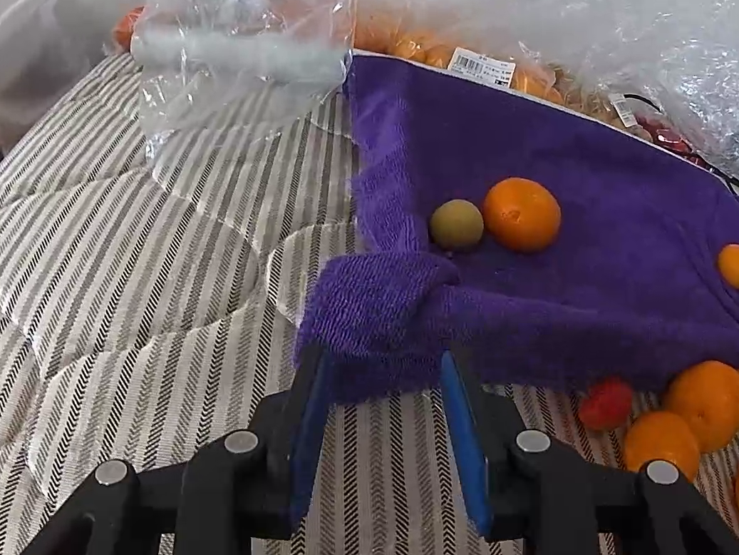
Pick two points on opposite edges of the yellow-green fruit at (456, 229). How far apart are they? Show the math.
Actual size ≈ 2.3 cm
Endpoints: (456, 199), (456, 250)
Size in pixels = 250 - 199 = 51 px
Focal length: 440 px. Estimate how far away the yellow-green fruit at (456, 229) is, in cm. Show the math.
Depth = focal length × actual size / size in pixels = 440 × 2.3 / 51 = 19.8 cm
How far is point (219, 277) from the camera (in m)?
0.17
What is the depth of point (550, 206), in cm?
20.6
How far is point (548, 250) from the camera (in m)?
0.22
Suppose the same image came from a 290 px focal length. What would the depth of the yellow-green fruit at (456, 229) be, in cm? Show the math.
Depth = focal length × actual size / size in pixels = 290 × 2.3 / 51 = 13.1 cm
